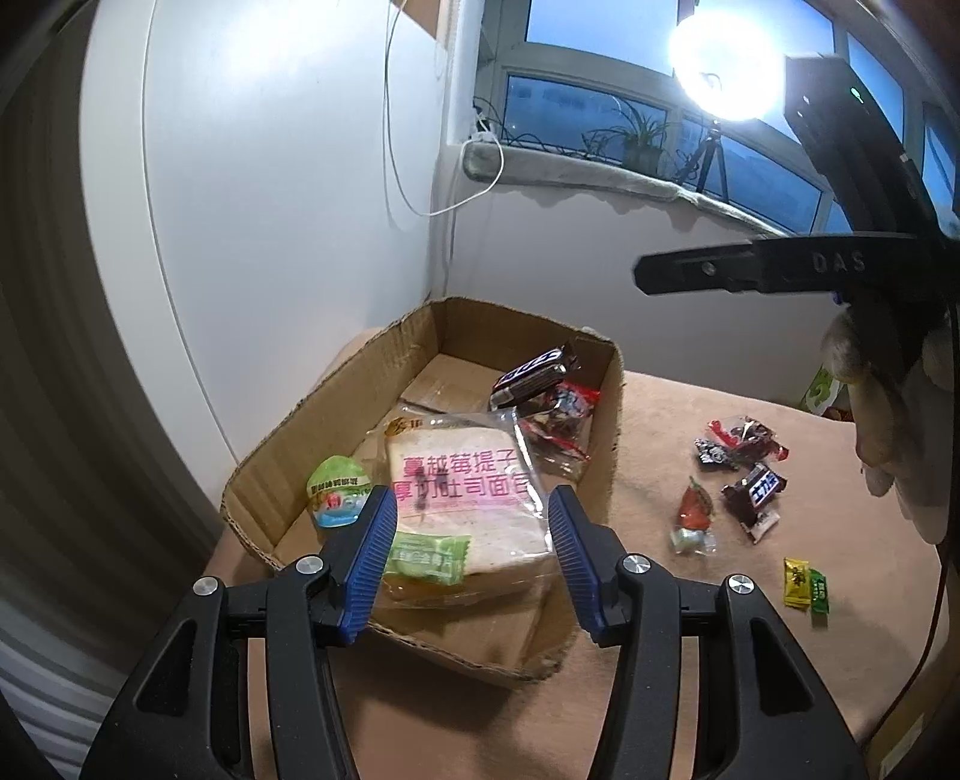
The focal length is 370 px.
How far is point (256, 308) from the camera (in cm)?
25.3
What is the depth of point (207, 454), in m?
0.194
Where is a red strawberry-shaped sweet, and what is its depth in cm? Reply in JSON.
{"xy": [696, 516], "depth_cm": 23.0}
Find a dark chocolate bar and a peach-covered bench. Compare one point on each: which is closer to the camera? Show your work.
Dark chocolate bar: at (534, 375), depth ~ 28.5 cm
Peach-covered bench: at (689, 660), depth ~ 16.0 cm
Compare the depths: 16.0 < 28.5
Answer: peach-covered bench
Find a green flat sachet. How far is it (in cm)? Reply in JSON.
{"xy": [427, 558], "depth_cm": 16.4}
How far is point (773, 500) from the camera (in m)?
0.261
